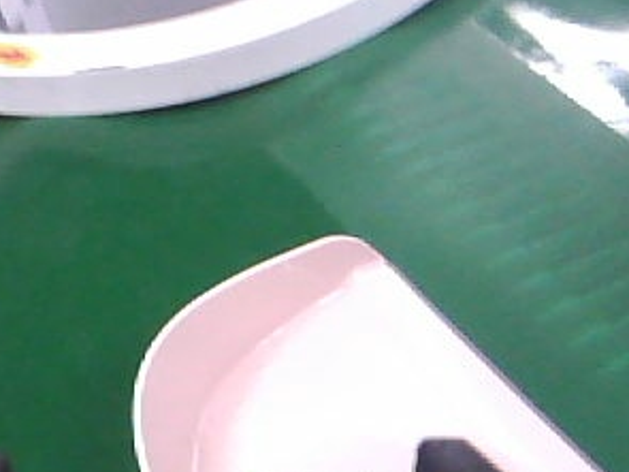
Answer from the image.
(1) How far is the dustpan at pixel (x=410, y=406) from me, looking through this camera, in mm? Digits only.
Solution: 473
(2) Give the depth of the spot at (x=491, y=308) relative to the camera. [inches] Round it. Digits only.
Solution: 20
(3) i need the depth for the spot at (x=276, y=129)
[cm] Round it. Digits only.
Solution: 62
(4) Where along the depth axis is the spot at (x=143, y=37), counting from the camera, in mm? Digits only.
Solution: 632
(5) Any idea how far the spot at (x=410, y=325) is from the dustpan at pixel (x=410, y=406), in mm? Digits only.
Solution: 45
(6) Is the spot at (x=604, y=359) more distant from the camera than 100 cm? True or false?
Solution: false
